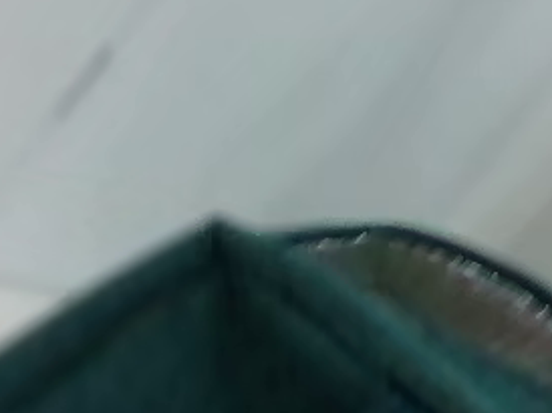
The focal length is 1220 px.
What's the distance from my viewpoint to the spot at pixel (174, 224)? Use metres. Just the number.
0.765
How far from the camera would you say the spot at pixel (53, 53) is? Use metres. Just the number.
0.560
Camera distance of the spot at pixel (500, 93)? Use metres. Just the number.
1.038
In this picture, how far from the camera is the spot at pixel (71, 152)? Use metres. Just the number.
0.625
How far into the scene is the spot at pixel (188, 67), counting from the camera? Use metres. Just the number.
0.650
